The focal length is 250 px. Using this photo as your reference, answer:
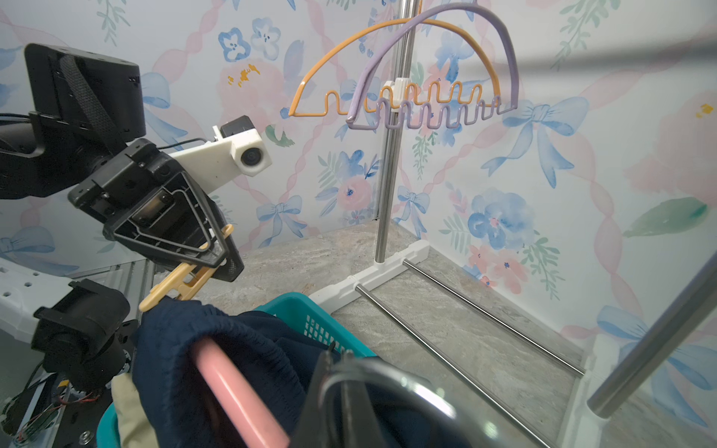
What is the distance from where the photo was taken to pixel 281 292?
0.565 metres

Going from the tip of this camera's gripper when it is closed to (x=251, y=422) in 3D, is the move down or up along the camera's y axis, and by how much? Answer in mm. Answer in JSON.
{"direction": "down", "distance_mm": 21}

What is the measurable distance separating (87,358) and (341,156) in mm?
680

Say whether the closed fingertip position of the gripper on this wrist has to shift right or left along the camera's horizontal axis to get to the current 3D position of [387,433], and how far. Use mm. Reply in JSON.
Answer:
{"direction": "right", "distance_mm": 39}

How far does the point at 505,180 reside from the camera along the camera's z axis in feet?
1.894

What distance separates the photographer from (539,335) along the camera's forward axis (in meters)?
0.507

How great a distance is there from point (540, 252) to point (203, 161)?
25.42 inches

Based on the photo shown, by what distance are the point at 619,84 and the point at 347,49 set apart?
1.819ft

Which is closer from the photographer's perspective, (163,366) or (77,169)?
(163,366)

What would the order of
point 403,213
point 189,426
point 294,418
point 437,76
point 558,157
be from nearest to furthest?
point 189,426, point 294,418, point 558,157, point 437,76, point 403,213

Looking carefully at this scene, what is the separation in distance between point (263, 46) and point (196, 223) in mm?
524

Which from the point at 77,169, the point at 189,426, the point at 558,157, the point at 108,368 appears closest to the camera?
the point at 189,426

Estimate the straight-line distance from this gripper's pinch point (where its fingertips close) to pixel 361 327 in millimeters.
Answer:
424

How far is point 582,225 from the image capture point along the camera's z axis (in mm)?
474

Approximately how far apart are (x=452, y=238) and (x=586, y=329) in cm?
32.3

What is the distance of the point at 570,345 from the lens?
491 mm

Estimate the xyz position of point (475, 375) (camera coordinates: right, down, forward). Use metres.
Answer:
(0.225, 0.240, 0.426)

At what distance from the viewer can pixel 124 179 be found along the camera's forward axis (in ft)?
0.586

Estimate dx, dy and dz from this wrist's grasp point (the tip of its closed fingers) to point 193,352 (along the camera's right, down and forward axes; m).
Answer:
(-0.073, 0.007, 0.026)

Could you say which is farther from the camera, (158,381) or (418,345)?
(418,345)

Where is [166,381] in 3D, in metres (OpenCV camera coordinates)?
(-0.080, 0.067, 0.115)

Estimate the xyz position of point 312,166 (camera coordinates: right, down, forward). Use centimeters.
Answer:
(-9.2, -16.2, 75.8)

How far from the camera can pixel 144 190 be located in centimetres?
18.9

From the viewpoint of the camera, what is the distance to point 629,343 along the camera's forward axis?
1.465 feet

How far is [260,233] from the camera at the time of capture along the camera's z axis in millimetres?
759

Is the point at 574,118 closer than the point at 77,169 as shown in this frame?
No

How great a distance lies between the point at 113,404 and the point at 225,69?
22.23 inches
